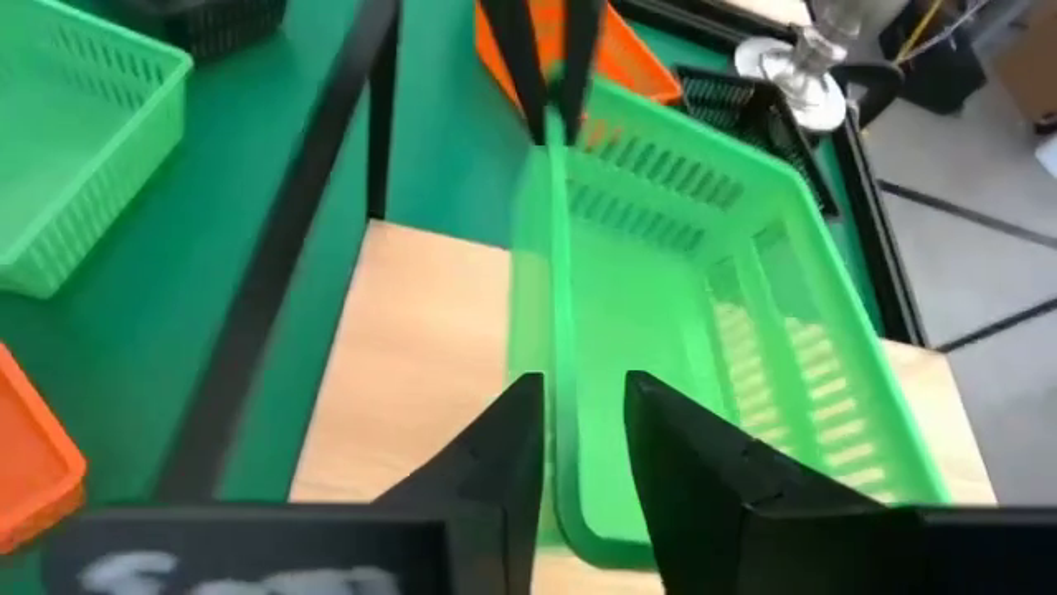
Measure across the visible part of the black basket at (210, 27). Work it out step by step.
Actual size: about 8.4 cm
Opposite edges: (141, 30), (274, 30)
Size in the image = 274 - 141 = 133 px
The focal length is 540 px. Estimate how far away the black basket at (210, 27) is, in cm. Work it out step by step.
Depth = focal length * actual size / size in the image = 540 * 8.4 / 133 = 34.1 cm
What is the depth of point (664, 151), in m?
0.21
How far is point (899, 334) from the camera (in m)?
0.42
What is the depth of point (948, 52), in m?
2.29
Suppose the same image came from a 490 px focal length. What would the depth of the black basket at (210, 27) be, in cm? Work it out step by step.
Depth = focal length * actual size / size in the image = 490 * 8.4 / 133 = 30.9 cm
